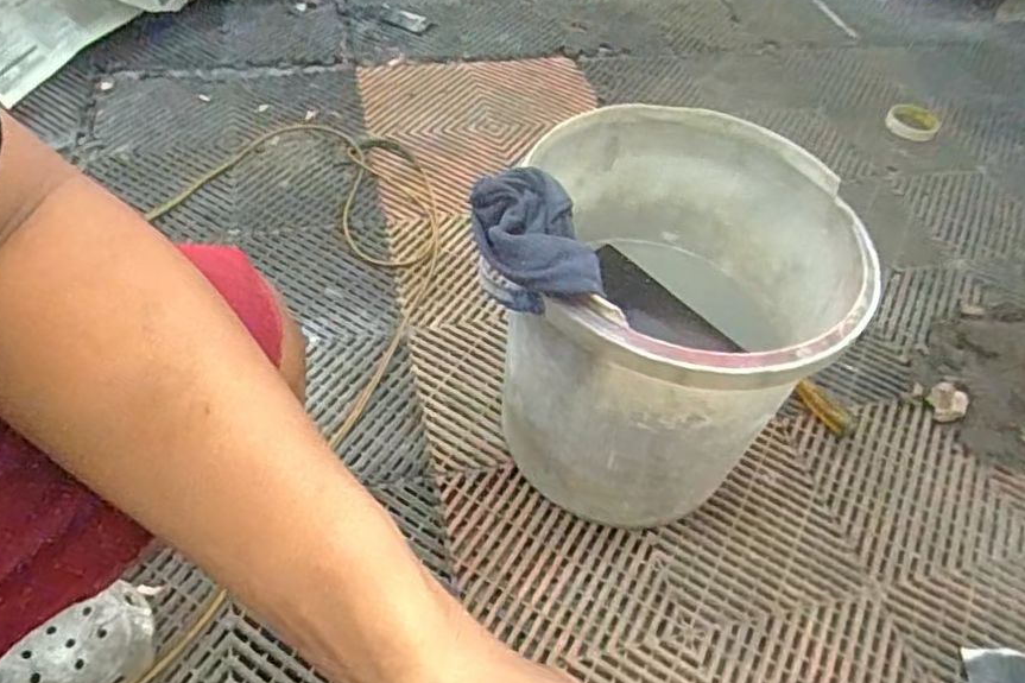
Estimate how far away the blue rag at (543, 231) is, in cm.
54.4
